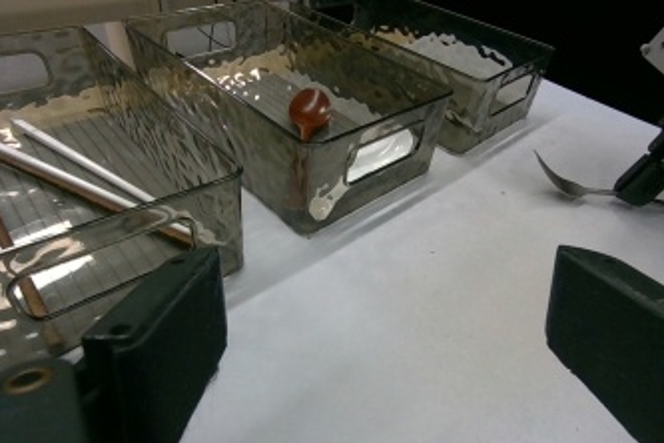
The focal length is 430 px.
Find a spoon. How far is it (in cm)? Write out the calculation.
Position in the image: (310, 102)
Edge pixels: (297, 124), (326, 94)
Size in the image = sqrt((326 - 297)^2 + (124 - 94)^2) = 42 px
Physical size: about 4.0 cm
Depth = focal length * physical size / size in the image = 430 * 4.0 / 42 = 41.0 cm
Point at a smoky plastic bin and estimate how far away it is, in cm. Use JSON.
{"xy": [228, 56], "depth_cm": 47.0}
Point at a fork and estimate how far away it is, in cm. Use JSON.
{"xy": [571, 188], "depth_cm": 38.5}
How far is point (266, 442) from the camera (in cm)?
20.6
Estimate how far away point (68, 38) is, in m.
0.357
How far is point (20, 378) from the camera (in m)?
0.060
